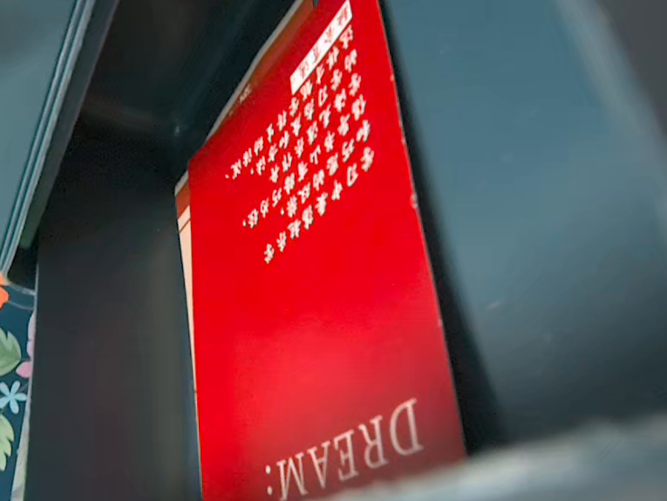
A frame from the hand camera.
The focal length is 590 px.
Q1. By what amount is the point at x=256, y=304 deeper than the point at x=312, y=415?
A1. 2.9 centimeters

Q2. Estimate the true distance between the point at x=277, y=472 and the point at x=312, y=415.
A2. 2.0 centimeters

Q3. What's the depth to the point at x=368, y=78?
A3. 14.9 centimeters

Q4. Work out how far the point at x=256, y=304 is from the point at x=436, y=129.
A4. 6.9 centimeters

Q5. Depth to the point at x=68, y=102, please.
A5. 13.9 centimeters

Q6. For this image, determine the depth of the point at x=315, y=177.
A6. 15.9 centimeters

